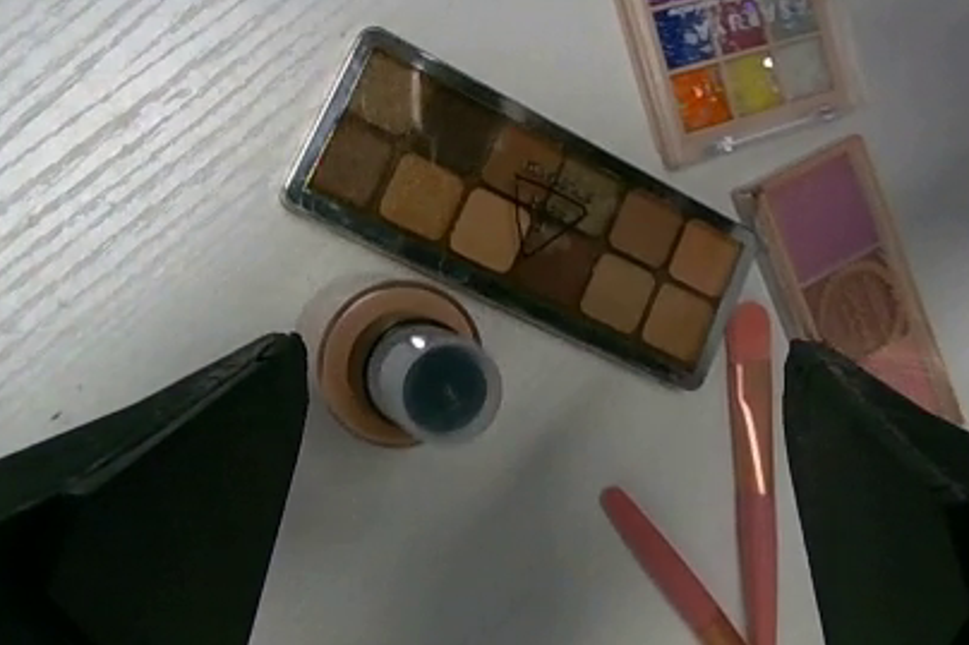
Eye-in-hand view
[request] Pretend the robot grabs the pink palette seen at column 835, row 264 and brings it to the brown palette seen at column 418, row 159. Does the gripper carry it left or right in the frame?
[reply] left
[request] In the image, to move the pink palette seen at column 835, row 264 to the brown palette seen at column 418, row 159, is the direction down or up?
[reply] up
